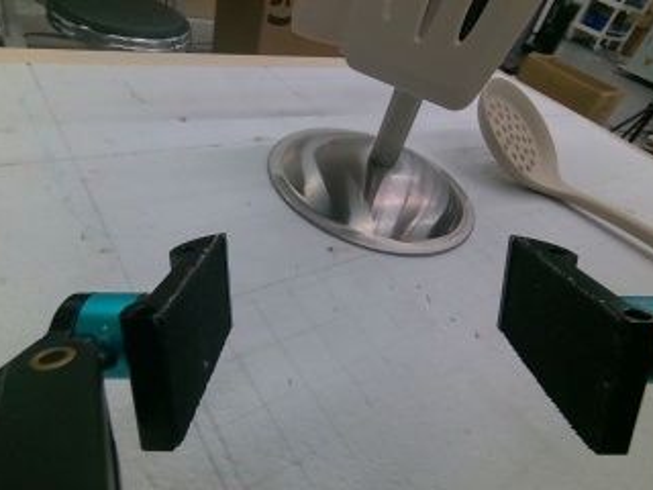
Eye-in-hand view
(1) What depth does the camera see the perforated spoon at pixel (529, 143) at? A rough figure will do. Reply in plain English.
Solution: 40 centimetres, roughly.
(2) farther from camera: the point at (303, 303) or the point at (519, 119)? Reply in plain English.
Solution: My answer is the point at (519, 119).
(3) What depth does the camera see the point at (127, 470) at? A rough figure will do. Reply in plain English.
Solution: Looks like 14 centimetres.
(4) The perforated spoon at pixel (529, 143) to the point at (109, 331), how far? A rough figure will do. Reply in plain English.
Solution: Close to 41 centimetres.
(5) nearer the camera? the point at (117, 407) or the point at (109, 331)
Reply in plain English.
Solution: The point at (109, 331), I think.
